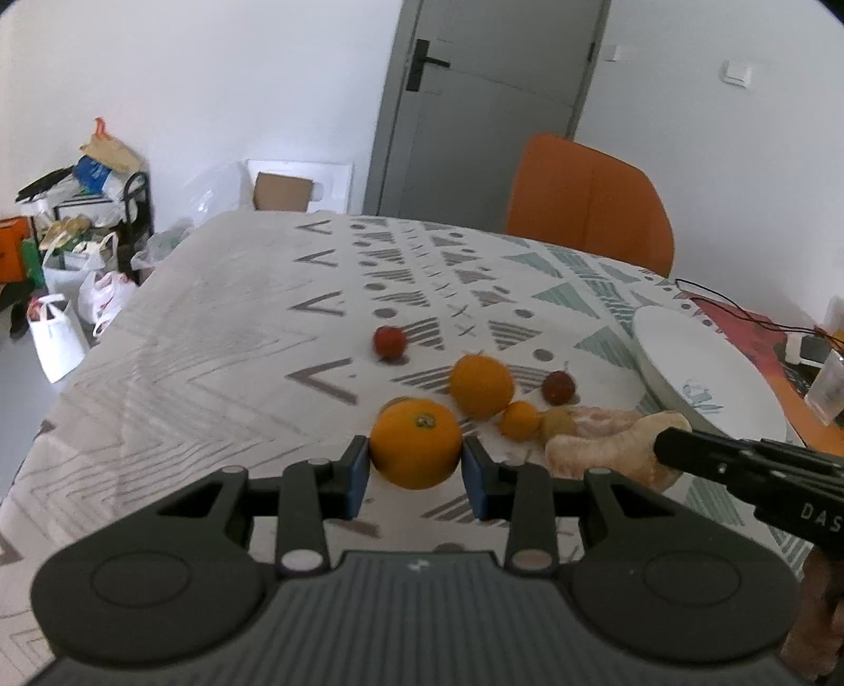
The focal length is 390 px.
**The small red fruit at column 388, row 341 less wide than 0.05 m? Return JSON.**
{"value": true}

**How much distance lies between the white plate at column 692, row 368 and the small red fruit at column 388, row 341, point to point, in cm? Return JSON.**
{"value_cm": 31.7}

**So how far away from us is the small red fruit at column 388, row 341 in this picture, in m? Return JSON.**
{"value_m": 0.258}

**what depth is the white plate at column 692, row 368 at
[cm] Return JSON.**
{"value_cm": 33.7}

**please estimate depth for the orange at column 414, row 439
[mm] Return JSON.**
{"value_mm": 136}

